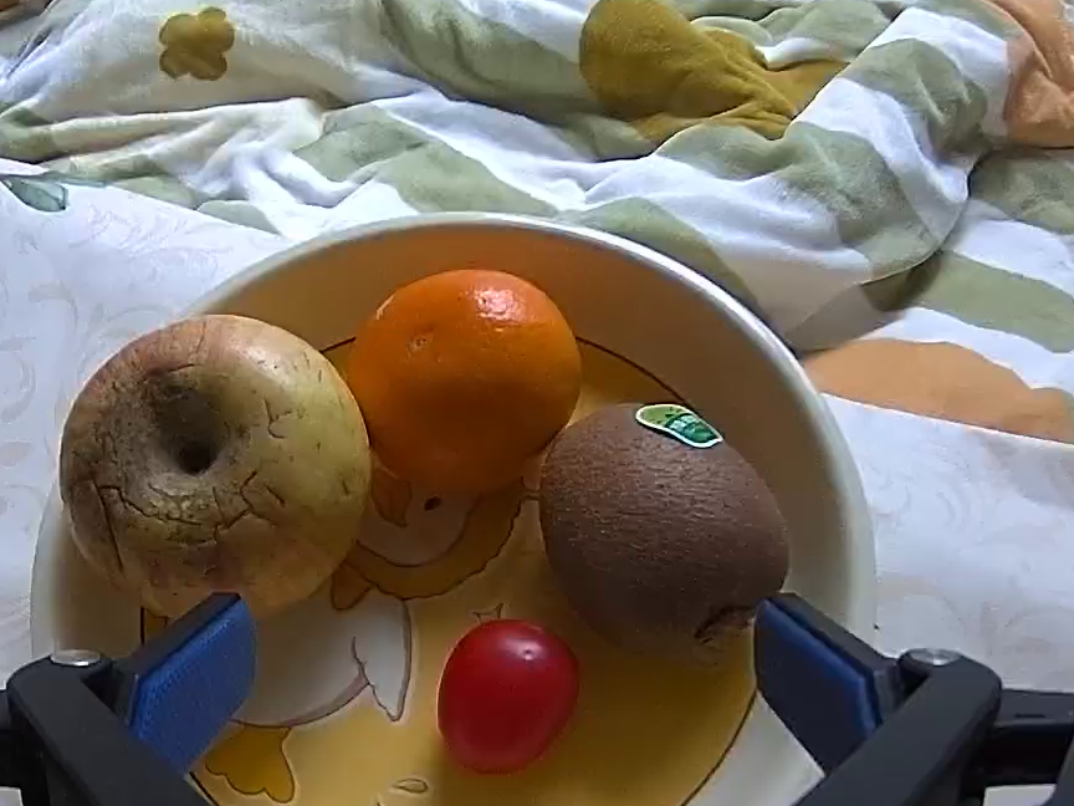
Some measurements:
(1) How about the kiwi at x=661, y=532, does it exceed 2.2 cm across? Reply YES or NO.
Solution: YES
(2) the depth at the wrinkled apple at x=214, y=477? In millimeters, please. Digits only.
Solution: 182
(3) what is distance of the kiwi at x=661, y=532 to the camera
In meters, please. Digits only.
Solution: 0.188
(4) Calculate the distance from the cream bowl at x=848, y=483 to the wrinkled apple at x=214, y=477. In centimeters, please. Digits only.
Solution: 13.8
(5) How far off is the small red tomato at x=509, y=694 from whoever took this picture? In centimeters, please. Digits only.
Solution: 18.4
